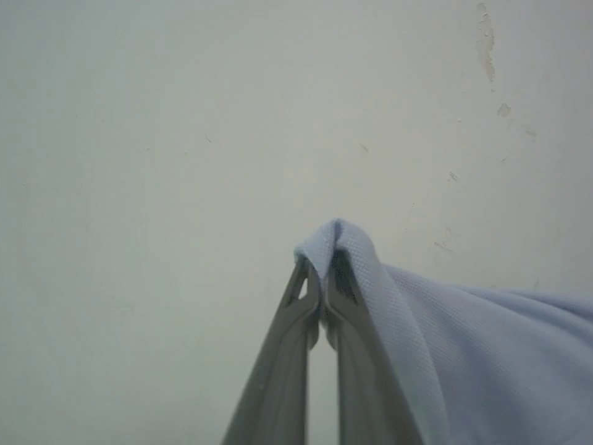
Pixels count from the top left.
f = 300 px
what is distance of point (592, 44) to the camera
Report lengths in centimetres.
Its depth is about 34.8cm.

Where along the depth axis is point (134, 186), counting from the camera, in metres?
Maybe 0.418m.

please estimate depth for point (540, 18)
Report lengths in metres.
0.354m or so.

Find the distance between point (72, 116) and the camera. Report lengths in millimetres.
Somewhere near 398mm.

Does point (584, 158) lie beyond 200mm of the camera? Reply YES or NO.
YES

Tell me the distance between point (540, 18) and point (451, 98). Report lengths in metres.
0.168m

